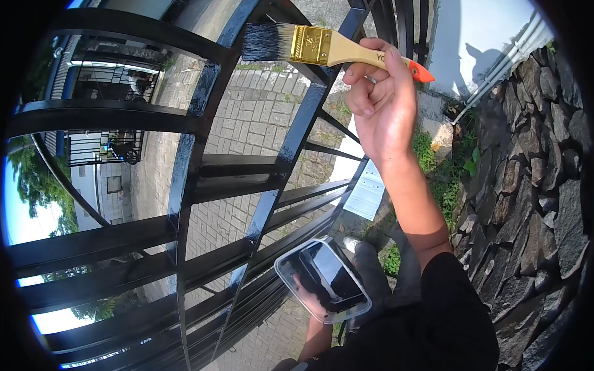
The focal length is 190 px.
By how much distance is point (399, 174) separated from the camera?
19.8 cm

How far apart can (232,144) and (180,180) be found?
178.2cm

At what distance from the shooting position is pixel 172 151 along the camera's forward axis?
258.9 cm

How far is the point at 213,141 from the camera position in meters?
2.02

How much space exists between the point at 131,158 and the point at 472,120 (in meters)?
6.04

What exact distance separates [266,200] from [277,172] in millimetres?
61

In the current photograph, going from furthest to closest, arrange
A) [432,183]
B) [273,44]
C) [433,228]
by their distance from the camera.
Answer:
[432,183] → [433,228] → [273,44]

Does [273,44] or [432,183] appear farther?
[432,183]

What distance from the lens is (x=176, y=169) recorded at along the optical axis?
0.610ft

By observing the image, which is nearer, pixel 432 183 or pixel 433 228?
pixel 433 228

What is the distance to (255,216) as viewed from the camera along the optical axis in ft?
1.29

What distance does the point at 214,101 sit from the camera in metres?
0.16

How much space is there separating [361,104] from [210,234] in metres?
2.38

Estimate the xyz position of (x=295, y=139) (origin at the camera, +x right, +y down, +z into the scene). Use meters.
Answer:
(-0.003, -0.083, 0.342)

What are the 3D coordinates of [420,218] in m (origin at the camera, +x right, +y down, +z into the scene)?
(0.181, 0.047, 0.240)

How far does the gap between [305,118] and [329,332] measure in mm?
454

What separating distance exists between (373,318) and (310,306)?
0.26m

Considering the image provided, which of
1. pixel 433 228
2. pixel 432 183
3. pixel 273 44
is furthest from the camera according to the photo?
pixel 432 183

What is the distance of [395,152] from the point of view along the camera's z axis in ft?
0.57

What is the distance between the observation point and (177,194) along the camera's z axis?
18.9 centimetres

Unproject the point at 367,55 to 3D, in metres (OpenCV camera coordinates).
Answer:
(0.062, -0.116, 0.134)

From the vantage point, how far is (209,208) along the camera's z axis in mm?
2089
